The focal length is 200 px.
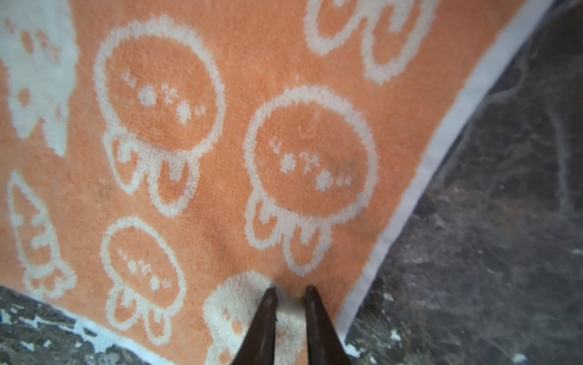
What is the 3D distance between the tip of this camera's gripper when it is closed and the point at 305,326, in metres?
0.014

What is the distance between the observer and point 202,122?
8.0 cm

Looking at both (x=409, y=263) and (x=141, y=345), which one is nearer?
(x=409, y=263)

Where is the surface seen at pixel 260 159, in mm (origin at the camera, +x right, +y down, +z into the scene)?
(-12, -9, 80)

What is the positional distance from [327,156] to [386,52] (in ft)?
0.124

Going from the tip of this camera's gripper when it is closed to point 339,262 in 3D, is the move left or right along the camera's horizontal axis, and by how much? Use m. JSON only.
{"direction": "right", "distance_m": 0.022}

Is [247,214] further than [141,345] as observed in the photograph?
No

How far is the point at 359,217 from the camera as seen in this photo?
0.082 meters

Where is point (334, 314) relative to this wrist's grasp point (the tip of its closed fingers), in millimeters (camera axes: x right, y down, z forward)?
(22, 6, 0)

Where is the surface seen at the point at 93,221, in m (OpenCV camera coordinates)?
(-0.095, 0.017, 0.098)

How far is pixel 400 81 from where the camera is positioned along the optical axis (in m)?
0.070

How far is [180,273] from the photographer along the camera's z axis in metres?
0.098

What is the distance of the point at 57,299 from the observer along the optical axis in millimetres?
116

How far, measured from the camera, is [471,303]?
0.287ft

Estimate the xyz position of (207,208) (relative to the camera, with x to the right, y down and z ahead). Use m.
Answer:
(-0.035, 0.010, 0.087)

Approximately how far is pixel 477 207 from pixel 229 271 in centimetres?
10.4

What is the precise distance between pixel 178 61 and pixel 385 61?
7.4 centimetres

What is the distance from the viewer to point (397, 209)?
82 millimetres

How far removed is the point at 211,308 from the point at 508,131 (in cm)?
13.9

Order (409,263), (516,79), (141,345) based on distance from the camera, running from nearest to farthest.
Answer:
1. (516,79)
2. (409,263)
3. (141,345)

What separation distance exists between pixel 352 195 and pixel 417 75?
0.044m

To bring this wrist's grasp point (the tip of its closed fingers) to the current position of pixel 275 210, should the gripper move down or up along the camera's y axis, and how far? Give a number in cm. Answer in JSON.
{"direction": "up", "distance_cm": 4.0}

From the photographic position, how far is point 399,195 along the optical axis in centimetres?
8.0

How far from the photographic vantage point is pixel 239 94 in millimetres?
76

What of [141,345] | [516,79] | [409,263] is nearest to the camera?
[516,79]

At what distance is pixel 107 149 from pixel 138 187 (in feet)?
0.063

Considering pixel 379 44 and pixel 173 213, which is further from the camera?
pixel 173 213
